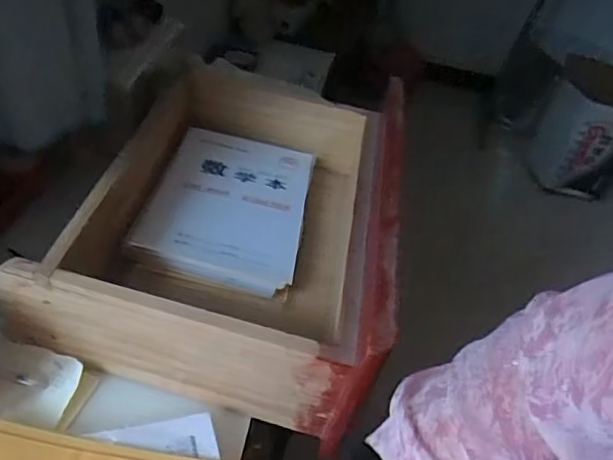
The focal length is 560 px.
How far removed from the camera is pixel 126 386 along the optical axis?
550 mm

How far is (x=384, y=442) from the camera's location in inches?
15.16

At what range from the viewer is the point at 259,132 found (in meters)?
0.82

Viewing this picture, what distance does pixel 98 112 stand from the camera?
67.6 centimetres

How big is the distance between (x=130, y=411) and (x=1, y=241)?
26.3cm

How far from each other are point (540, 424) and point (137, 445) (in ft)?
1.03

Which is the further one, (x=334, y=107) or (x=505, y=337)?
(x=334, y=107)

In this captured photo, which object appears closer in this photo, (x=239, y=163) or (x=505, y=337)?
(x=505, y=337)

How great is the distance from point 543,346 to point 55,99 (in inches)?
21.97

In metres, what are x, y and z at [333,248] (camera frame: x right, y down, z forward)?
(0.031, 0.023, 0.737)

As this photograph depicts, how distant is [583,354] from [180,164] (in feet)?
1.82

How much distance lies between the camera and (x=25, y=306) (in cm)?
49.7

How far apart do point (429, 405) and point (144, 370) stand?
0.28 meters

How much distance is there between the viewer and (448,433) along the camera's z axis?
36.8 centimetres

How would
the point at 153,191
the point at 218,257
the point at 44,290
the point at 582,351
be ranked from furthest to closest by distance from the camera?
the point at 153,191
the point at 218,257
the point at 44,290
the point at 582,351

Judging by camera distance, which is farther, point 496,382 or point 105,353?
point 105,353

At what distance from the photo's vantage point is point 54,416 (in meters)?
0.51

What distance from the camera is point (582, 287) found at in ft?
1.20

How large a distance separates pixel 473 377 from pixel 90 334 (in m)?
0.33

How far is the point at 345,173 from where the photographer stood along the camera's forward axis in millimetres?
839

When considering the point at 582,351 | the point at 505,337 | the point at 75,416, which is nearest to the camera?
the point at 582,351

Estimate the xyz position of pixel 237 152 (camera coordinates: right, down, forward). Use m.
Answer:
(-0.101, -0.112, 0.800)

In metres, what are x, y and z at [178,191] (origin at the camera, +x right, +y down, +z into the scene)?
(-0.169, -0.050, 0.714)
